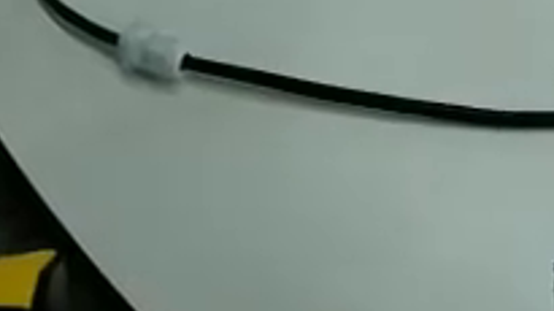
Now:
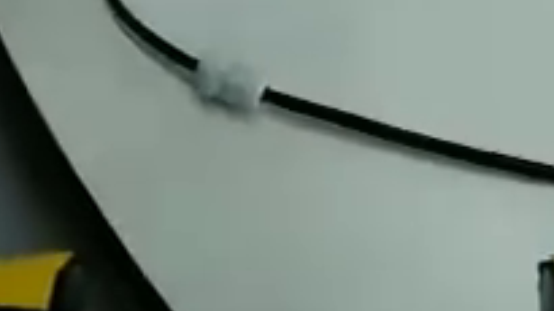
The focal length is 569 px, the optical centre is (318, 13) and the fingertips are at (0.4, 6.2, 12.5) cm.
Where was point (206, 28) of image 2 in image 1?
[133, 5]
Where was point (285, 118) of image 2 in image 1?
[207, 84]
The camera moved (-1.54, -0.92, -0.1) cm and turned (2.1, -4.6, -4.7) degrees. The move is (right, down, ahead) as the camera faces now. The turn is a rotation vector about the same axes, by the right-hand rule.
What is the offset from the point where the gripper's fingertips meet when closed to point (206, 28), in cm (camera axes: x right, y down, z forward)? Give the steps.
Match in image 1: (133, 5)
Lens distortion: too large to triangulate
Estimated depth ≈ 28.9 cm
Right of the camera = (x − centre x) × depth / focal length = (206 − 318) × 28.9 / 569 = -5.7 cm
Down from the camera = (y − centre y) × depth / focal length = (28 − 13) × 28.9 / 569 = 0.8 cm
From the fingertips = (right, down, depth) − fingertips = (-5.7, 0.8, 28.9) − (0.4, 6.2, 12.5) = (-6.1, -5.4, 16.4) cm
Between the fingers? no
